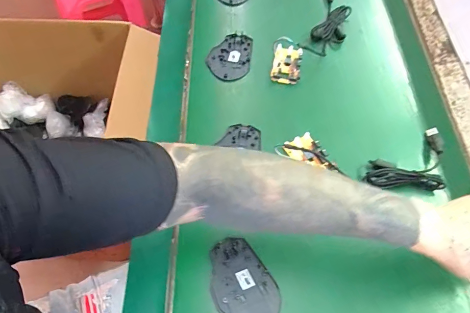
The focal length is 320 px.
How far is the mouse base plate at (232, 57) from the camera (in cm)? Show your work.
Edges: (229, 34), (229, 82)
True size ≈ 8.3 cm
Size in the image = 82 - 34 = 48 px
Distance = focal length * true size / size in the image = 320 * 8.3 / 48 = 55.3 cm
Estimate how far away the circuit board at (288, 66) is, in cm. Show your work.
Edges: (291, 44), (283, 84)
True size ≈ 6.9 cm
Size in the image = sqrt((291 - 283)^2 + (84 - 44)^2) = 41 px
Distance = focal length * true size / size in the image = 320 * 6.9 / 41 = 53.9 cm
